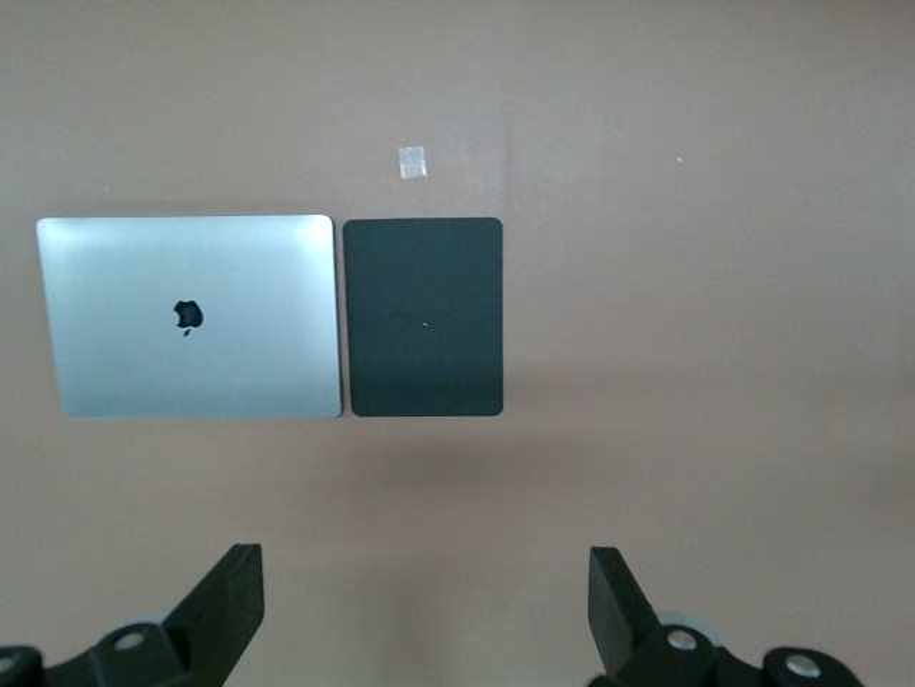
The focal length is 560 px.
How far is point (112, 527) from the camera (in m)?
0.63
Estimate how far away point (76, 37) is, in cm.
53.7
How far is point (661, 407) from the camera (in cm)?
59.2
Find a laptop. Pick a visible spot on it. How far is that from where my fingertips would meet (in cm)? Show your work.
Where the fingertips would meet: at (427, 559), depth: about 16.4 cm
Laptop: at (182, 315), depth: about 57.5 cm
Ahead = object depth - fingertip depth = 57.5 - 16.4 = 41.1 cm
Right of the fingertips: about -28.1 cm
Down from the fingertips: about -9.8 cm
Straight-line distance = sqrt(ahead^2 + right^2 + down^2) = sqrt(41.1^2 + (-28.1)^2 + (-9.8)^2) = 50.7 cm
